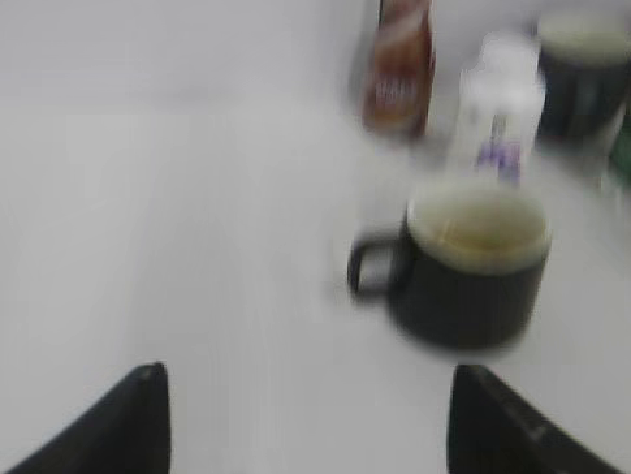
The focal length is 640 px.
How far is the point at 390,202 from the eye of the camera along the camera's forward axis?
1.652ft

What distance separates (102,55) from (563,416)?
1.520 ft

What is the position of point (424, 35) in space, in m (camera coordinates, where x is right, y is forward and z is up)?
(0.085, 0.505, 0.157)

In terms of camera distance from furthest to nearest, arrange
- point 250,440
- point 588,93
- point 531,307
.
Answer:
point 588,93, point 531,307, point 250,440

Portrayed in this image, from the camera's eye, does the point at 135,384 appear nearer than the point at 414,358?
Yes

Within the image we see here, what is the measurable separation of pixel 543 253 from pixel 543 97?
148 millimetres

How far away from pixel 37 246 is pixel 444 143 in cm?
34.3

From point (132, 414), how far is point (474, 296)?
280mm

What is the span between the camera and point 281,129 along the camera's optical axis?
1.899 ft

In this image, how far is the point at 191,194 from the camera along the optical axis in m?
0.508

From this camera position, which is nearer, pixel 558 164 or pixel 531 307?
pixel 531 307

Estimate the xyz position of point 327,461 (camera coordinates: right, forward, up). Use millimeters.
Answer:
(6, 341, -119)

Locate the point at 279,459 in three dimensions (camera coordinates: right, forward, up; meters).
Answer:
(-0.019, 0.341, -0.118)

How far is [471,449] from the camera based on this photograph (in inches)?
4.13

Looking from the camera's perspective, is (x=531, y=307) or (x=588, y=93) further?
(x=588, y=93)

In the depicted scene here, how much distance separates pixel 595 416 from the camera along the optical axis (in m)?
0.364

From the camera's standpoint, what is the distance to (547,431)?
3.65 inches

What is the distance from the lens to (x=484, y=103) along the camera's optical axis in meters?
0.446

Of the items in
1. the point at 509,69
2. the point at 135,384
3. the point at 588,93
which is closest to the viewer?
the point at 135,384

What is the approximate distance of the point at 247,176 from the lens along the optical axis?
527 millimetres

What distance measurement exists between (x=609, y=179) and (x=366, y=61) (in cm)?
23.6

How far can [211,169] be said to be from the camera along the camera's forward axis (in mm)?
532

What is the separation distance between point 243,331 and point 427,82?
261mm
